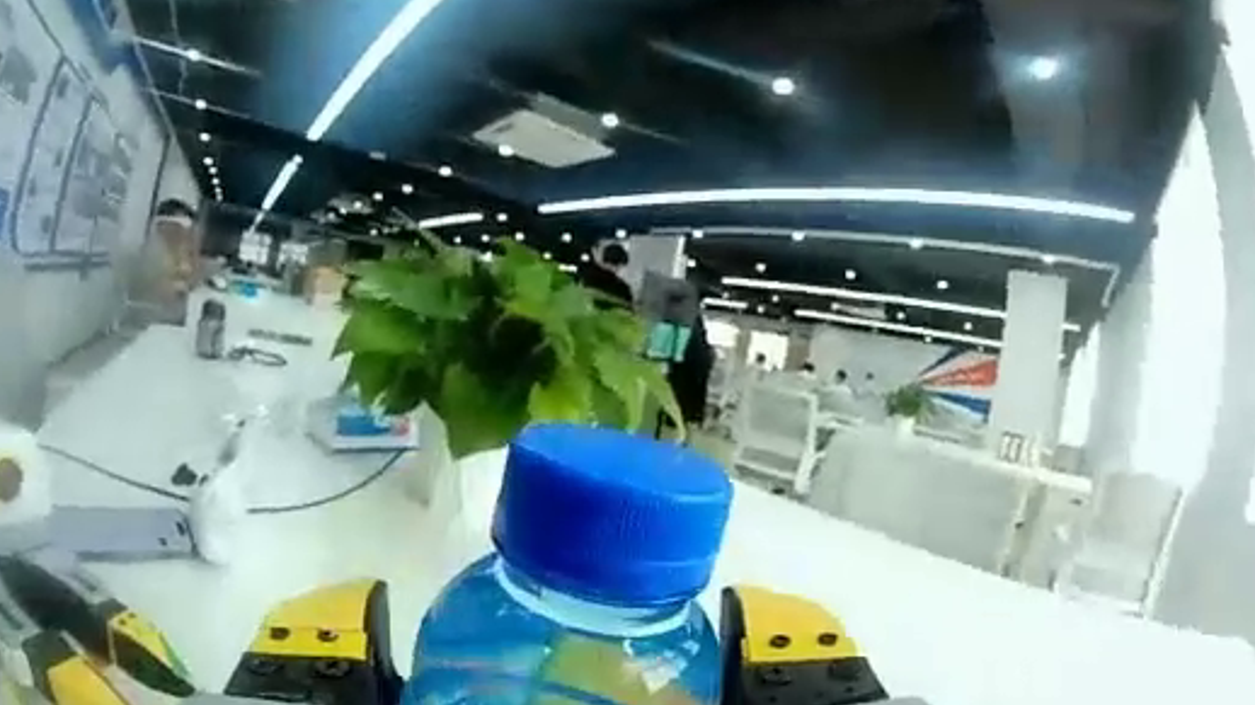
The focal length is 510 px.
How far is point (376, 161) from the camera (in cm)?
494.9
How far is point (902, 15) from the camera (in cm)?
171.5
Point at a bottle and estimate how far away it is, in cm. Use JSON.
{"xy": [560, 701], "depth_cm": 6.7}
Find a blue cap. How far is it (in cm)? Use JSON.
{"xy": [609, 514], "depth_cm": 7.4}
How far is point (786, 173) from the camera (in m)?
3.57
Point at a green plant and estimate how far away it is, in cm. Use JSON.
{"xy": [495, 340], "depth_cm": 46.8}
